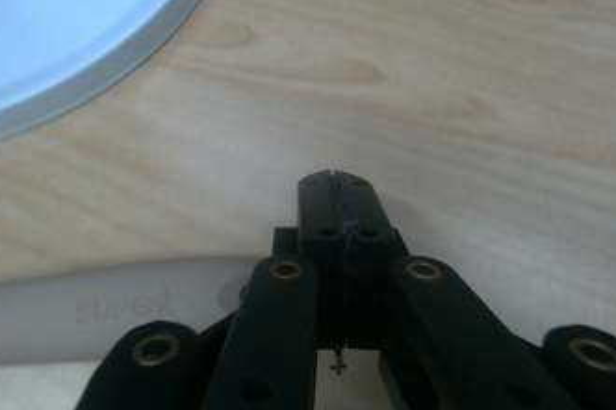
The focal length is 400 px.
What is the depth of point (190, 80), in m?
0.145
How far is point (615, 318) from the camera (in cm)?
10.4
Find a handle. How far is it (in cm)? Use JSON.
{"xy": [84, 316], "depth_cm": 11.4}
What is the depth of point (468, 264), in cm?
11.2
